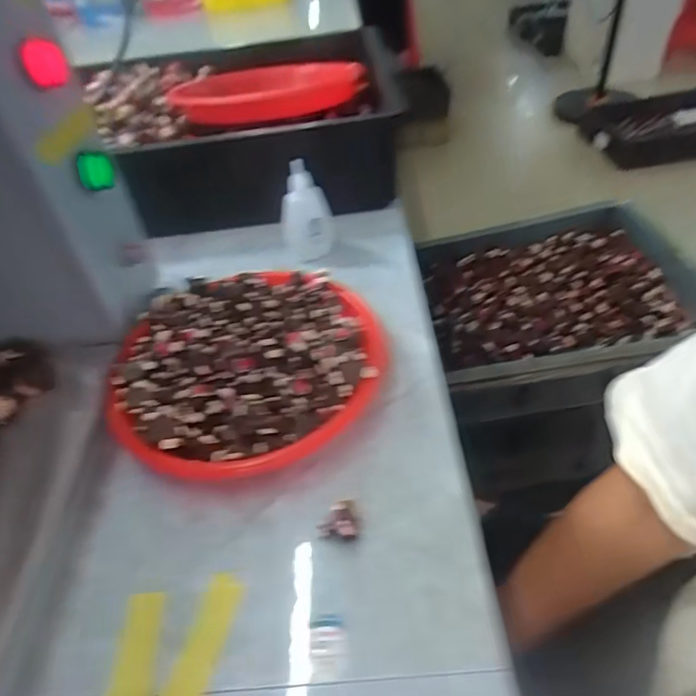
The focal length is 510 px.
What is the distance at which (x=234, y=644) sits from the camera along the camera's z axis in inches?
10.10

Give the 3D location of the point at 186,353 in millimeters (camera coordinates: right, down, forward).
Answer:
(-118, 4, 372)

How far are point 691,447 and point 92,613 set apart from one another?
0.352m

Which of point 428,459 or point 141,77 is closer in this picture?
point 428,459

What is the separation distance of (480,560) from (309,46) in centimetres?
72.4

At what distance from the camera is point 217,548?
0.963 ft

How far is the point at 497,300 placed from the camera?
102.8 cm

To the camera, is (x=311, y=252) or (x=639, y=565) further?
(x=311, y=252)

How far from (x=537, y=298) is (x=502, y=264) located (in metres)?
0.110

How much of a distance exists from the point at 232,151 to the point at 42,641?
1.355ft

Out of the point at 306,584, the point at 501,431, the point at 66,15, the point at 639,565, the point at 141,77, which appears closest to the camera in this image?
the point at 306,584

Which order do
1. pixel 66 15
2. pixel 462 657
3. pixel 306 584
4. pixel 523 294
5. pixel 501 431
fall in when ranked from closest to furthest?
1. pixel 462 657
2. pixel 306 584
3. pixel 501 431
4. pixel 523 294
5. pixel 66 15

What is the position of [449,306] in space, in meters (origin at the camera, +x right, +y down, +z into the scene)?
(0.206, -0.085, 1.025)

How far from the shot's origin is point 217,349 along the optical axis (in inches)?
14.56

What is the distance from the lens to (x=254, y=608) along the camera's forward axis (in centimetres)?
26.8

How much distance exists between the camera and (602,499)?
40.1 cm

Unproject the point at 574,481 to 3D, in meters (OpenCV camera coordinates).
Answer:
(0.455, 0.268, 1.018)

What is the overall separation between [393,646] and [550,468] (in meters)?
0.832

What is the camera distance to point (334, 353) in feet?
1.130

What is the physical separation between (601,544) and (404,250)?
0.303m

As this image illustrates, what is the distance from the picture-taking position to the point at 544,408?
84.9cm

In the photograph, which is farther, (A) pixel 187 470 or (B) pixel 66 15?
(B) pixel 66 15

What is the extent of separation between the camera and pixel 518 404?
83.1 centimetres
